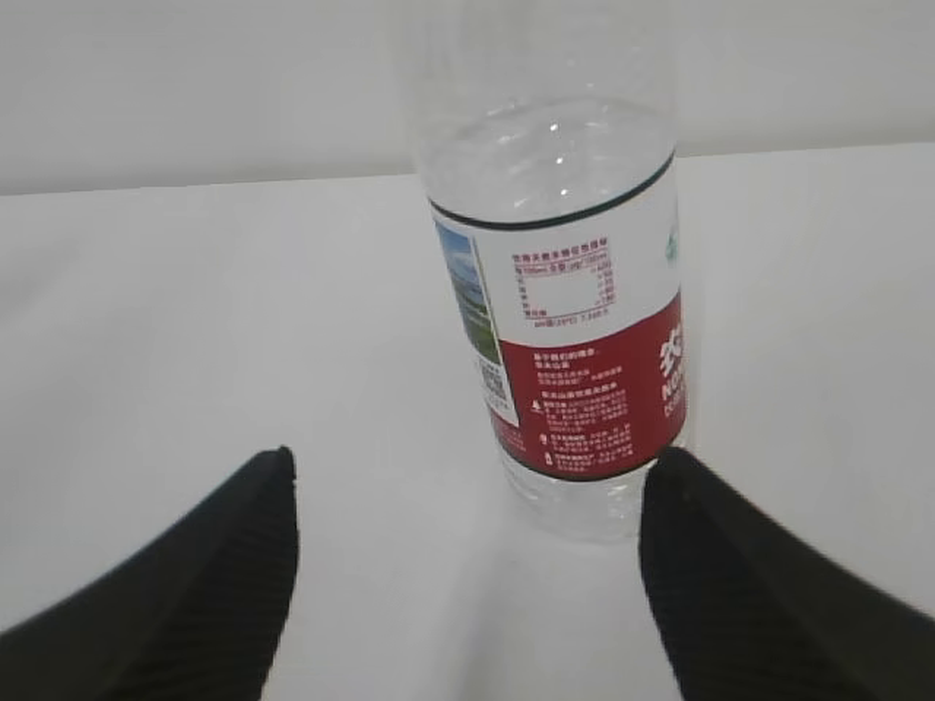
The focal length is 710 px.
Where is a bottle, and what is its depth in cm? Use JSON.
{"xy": [541, 98], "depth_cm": 15.8}
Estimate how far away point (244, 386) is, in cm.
33.6
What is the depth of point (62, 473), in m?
0.317
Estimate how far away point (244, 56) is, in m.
0.462
